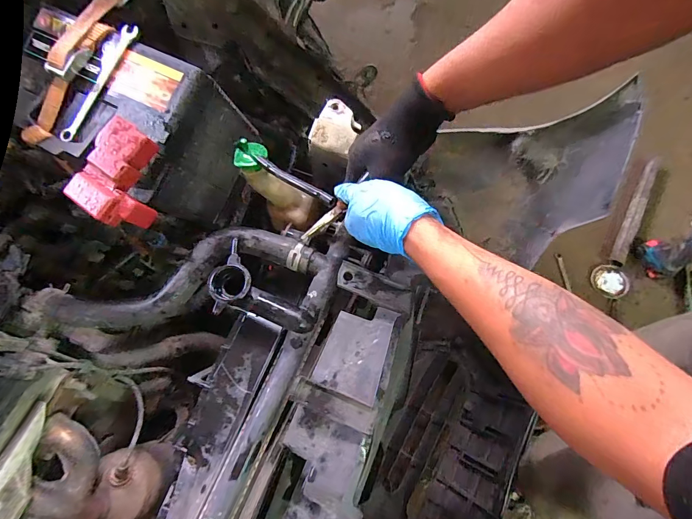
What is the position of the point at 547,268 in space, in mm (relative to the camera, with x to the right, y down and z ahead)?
(639, 29, 1149)

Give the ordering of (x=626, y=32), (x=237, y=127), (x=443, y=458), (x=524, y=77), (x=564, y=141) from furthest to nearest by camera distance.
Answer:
1. (x=443, y=458)
2. (x=564, y=141)
3. (x=237, y=127)
4. (x=524, y=77)
5. (x=626, y=32)

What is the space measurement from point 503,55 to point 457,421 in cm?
88.8

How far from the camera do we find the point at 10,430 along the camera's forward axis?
0.436m

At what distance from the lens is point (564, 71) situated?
0.282m

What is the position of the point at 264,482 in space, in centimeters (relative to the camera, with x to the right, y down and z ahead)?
(-9.3, 25.2, 41.1)

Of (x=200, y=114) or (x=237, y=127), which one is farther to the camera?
(x=237, y=127)

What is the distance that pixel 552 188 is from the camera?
2.947 feet

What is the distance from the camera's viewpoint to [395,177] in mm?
387

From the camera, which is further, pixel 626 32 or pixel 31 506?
pixel 31 506

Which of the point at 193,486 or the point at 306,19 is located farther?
the point at 306,19

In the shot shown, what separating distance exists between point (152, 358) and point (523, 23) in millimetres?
661

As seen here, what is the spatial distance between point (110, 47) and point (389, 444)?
0.989 metres

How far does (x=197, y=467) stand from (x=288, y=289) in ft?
0.806

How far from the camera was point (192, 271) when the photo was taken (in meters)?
0.449

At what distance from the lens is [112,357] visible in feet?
1.884

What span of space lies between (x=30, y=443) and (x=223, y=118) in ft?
1.566

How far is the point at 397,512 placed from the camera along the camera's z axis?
35.07 inches

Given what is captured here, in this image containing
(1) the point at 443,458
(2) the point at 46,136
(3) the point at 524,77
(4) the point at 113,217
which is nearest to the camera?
(3) the point at 524,77

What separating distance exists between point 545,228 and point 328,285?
75.4 centimetres

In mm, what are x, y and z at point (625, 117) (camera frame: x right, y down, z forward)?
(571, -289, 740)

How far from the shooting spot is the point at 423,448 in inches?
36.75

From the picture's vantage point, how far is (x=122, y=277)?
0.652m
